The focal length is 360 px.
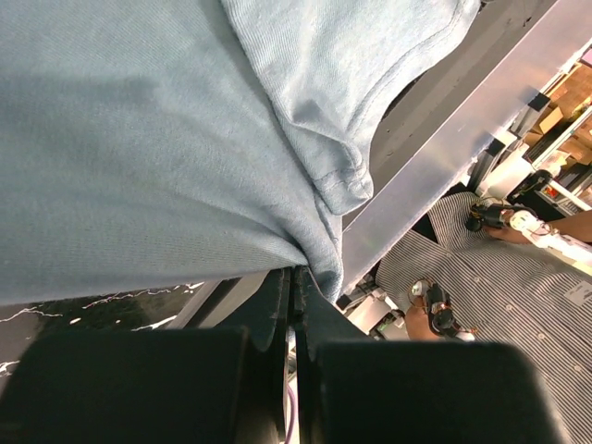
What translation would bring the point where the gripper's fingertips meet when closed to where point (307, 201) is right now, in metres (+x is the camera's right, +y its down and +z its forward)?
(0.006, -0.030, 0.004)

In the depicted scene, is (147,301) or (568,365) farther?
(568,365)

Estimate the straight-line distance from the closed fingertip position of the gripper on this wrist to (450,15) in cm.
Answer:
14.1

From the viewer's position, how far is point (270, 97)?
138mm

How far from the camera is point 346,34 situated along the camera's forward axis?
14.3 centimetres

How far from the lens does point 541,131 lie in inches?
129.82

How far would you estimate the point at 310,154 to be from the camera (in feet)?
0.505

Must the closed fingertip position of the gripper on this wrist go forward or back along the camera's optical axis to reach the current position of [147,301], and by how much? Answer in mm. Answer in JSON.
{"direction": "forward", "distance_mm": 55}

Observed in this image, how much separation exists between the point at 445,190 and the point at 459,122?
33.5cm

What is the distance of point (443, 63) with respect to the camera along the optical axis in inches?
9.90

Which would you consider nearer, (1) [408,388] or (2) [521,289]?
(1) [408,388]

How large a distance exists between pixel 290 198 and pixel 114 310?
0.118 metres

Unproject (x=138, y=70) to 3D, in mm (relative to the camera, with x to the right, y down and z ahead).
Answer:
(-45, -44, 102)

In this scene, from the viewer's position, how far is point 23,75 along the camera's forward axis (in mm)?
84

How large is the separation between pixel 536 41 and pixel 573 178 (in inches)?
146.30

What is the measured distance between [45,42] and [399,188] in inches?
15.00

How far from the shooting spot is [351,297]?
31.06 inches

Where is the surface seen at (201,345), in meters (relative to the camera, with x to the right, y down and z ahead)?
(-0.009, 0.011, 0.033)

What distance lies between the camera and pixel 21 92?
3.39 inches

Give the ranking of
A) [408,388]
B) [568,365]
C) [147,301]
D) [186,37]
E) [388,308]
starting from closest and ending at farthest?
1. [408,388]
2. [186,37]
3. [147,301]
4. [568,365]
5. [388,308]

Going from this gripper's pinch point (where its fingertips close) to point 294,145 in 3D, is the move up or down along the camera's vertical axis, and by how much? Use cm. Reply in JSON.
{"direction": "up", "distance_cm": 5.3}

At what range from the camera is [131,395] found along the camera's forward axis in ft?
0.100

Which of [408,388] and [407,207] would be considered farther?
[407,207]

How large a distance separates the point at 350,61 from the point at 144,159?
0.308 feet

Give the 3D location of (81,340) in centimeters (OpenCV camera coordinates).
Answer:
(-2.0, 1.1, 3.4)

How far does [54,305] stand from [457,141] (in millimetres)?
460

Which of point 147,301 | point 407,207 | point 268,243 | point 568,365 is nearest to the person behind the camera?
point 268,243
